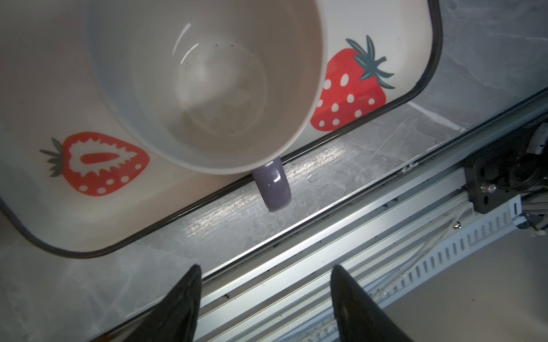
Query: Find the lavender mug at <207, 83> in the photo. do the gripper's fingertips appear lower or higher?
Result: The gripper's fingertips are lower in the photo.
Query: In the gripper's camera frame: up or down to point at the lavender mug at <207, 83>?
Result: Move up in the image.
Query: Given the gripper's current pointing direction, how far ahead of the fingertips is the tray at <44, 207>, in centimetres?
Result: It's 5.7cm.
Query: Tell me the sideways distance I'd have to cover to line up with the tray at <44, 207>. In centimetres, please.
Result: Roughly 16.6cm to the left.
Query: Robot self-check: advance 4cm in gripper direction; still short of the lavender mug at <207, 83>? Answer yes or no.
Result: yes
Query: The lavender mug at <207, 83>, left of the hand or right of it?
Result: Left!
